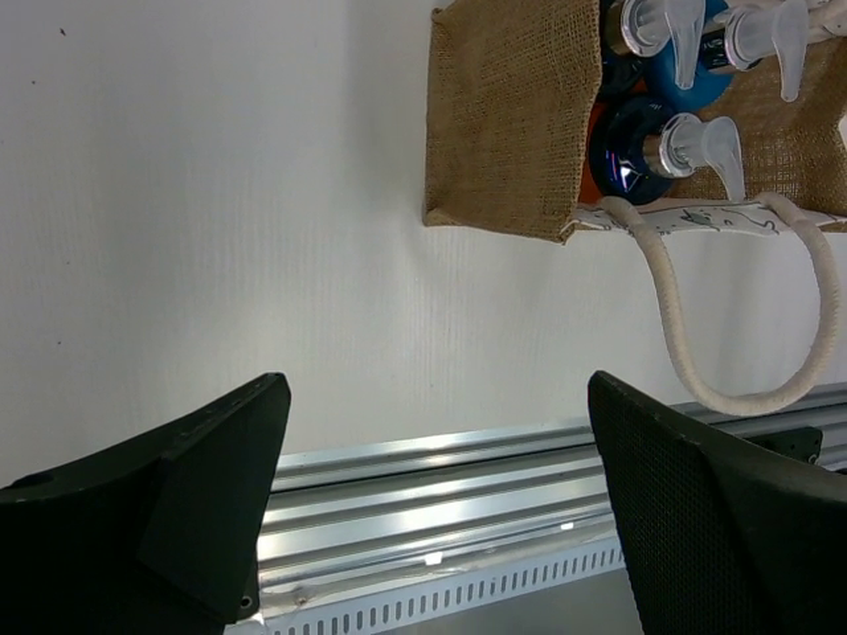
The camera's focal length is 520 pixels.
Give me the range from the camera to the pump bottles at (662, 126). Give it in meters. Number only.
0.235
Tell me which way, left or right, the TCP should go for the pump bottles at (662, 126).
right
